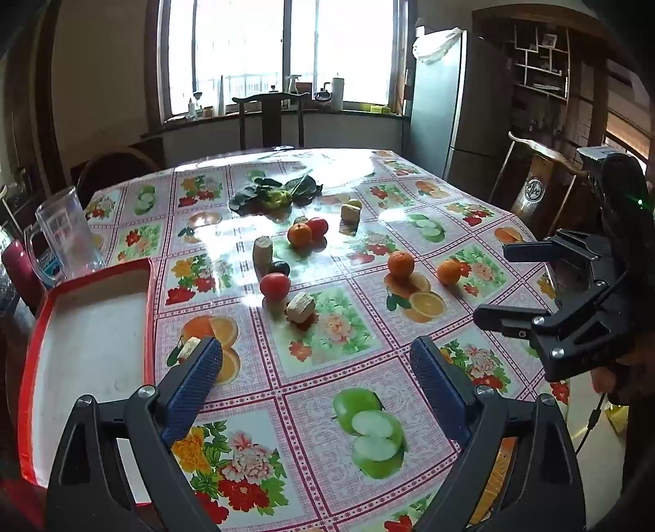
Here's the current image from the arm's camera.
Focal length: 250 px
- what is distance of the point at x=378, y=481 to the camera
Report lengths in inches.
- 5.4 in
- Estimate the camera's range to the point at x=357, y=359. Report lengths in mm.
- 229 mm
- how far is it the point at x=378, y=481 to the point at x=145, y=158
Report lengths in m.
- 1.853 m
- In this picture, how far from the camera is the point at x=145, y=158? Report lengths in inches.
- 50.1 in
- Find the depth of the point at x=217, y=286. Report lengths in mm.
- 299 mm
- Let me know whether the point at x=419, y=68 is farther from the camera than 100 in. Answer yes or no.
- no
